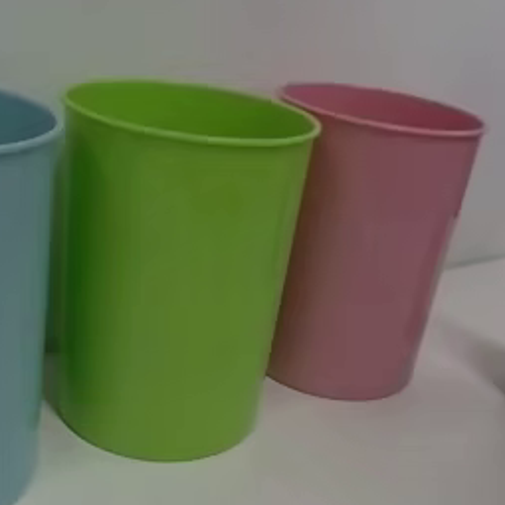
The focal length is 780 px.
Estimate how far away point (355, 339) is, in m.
0.59
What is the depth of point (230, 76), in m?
0.63
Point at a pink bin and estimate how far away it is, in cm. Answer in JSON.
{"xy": [383, 197], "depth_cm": 53.9}
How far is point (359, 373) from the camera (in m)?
0.60
